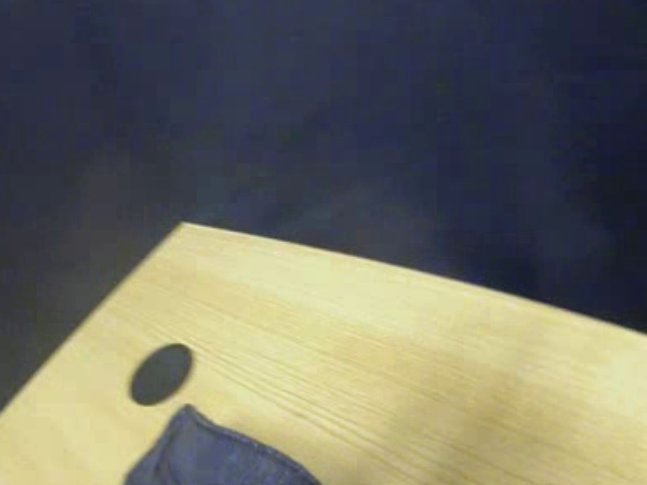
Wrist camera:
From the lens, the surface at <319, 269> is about 39.6cm away.
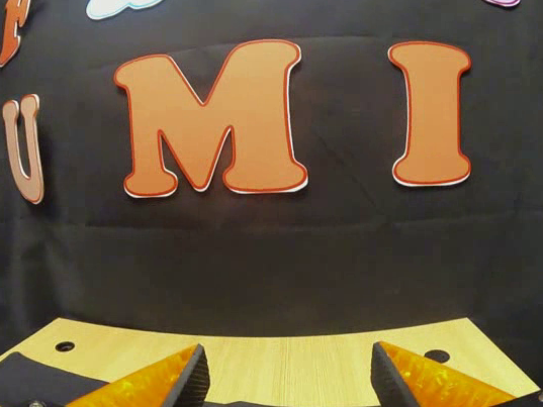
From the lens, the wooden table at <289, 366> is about 56.7cm away.
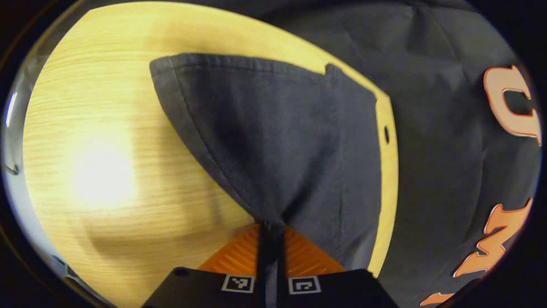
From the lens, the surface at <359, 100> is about 31.2cm away.
